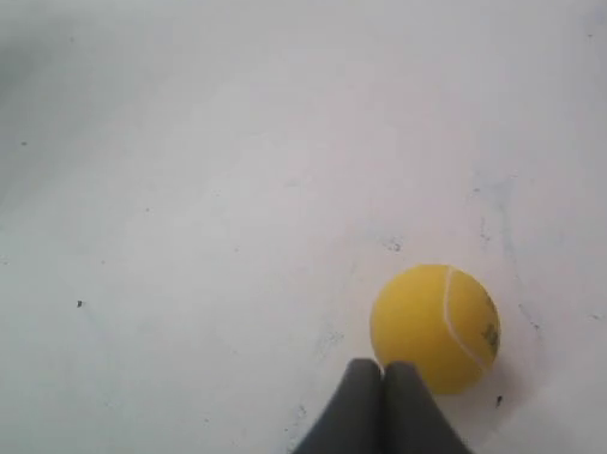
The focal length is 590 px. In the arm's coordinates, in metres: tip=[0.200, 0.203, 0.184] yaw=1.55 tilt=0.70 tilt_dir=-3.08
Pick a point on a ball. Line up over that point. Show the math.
Ball: at (434, 326)
Going straight down, the gripper lands at: (395, 435)
Error right in the image ≈ 0.017 m
Error up in the image ≈ 0.042 m
Image right, in the arm's axes = (cos(yaw), sin(yaw)) = (cos(1.55), sin(1.55)) = (0.021, 1.000)
Image up, in the arm's axes = (-sin(yaw), cos(yaw)) = (-1.000, 0.021)
Move = error right × image right + error up × image up = 0.017 × (0.021, 1.000) + 0.042 × (-1.000, 0.021) = (-0.042, 0.018) m
New position = tip + move = (0.200, 0.203) + (-0.042, 0.018) = (0.158, 0.221) m
Distance to move = √((-0.042)² + 0.018²) = 0.046 m
Lined up to begin with (within 0.02 m)? 0.046 ≥ 0.02, so no
